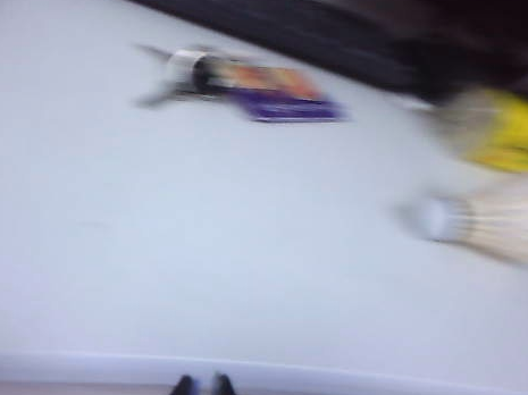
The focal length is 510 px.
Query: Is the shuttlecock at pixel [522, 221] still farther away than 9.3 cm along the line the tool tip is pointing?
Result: Yes.
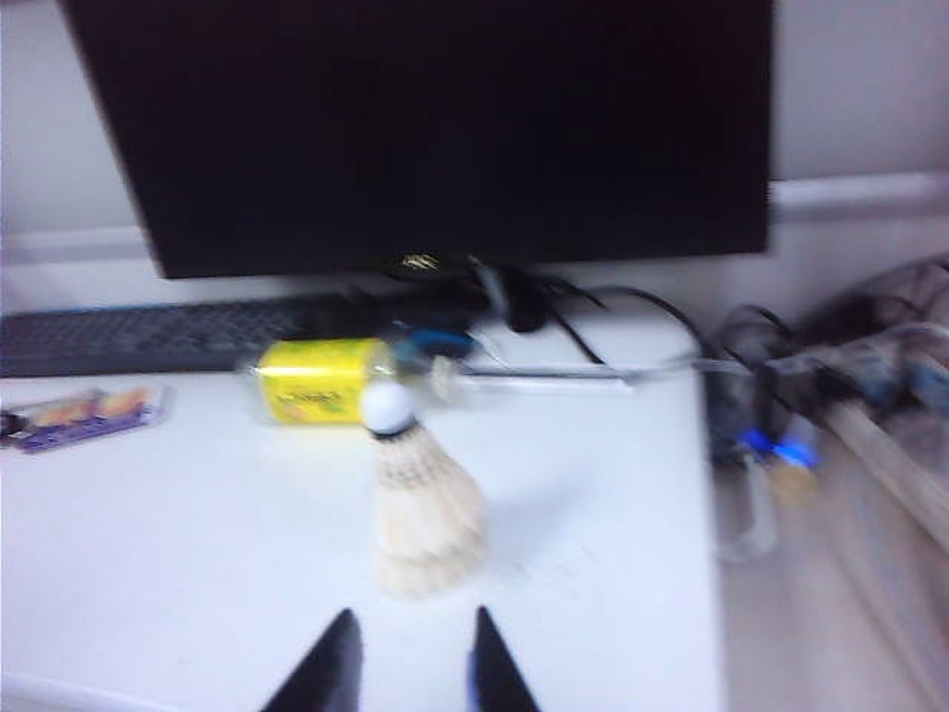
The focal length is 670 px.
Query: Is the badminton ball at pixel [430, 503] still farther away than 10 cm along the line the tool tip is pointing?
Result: Yes.
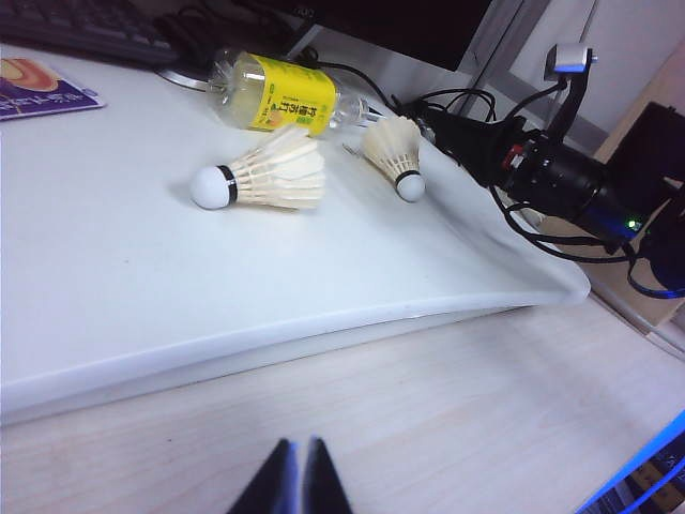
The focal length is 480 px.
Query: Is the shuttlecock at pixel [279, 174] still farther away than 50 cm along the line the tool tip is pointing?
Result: No.
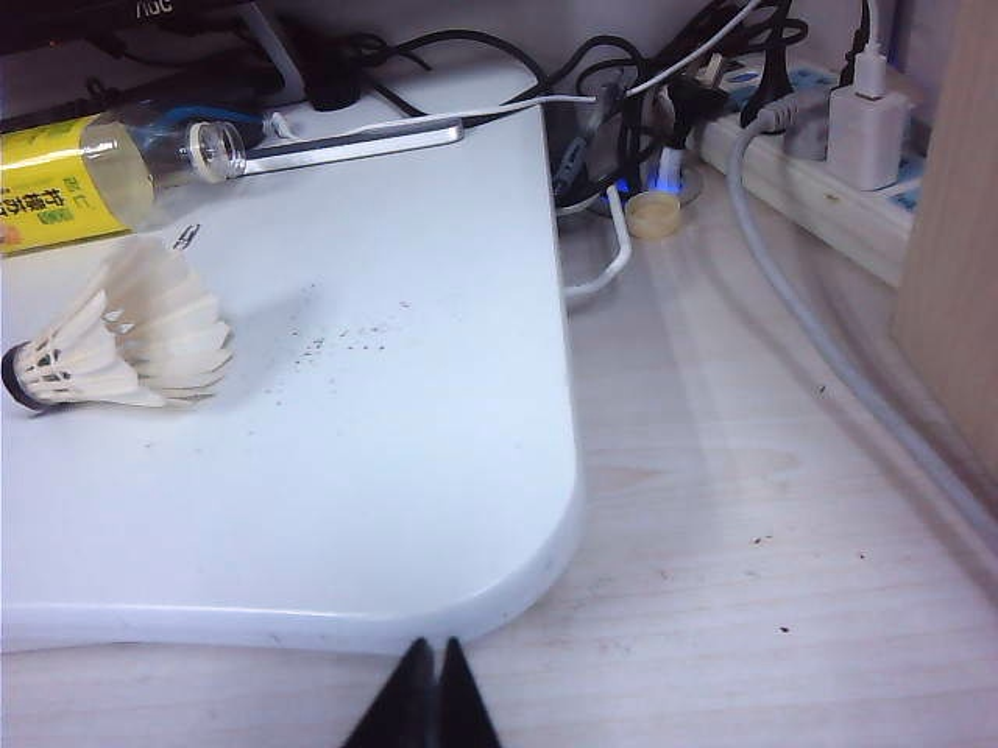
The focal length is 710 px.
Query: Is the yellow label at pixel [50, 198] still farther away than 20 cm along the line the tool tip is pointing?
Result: Yes.
